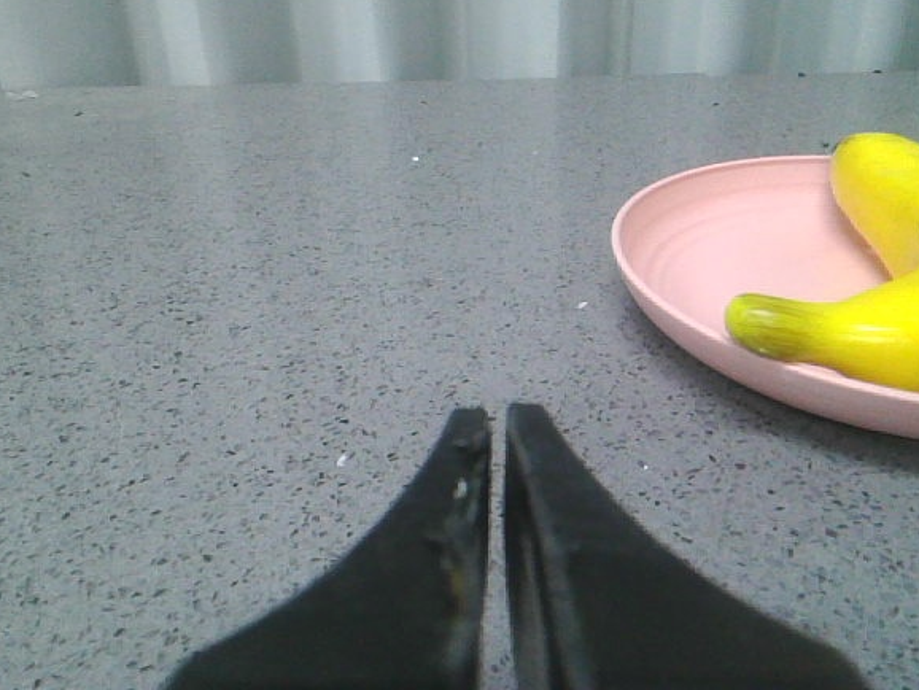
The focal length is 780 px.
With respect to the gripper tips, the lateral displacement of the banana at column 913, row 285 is 121 millimeters right.
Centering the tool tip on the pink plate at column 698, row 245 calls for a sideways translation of 90 millimeters right.
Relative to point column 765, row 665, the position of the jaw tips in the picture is higher.
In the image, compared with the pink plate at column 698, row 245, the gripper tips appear lower.
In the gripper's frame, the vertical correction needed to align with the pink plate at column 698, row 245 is 32 millimeters down.
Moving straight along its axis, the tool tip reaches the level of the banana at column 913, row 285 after 111 millimeters.
